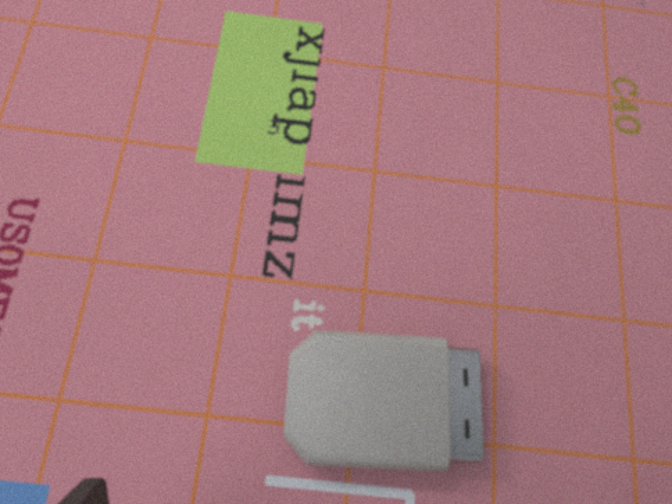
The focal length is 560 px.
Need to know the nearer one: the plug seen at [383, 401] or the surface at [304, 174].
The plug seen at [383, 401] is closer.
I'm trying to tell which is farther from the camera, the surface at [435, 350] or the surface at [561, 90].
The surface at [561, 90] lies farther out.
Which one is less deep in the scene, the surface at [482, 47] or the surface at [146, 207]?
I'd say the surface at [146, 207].
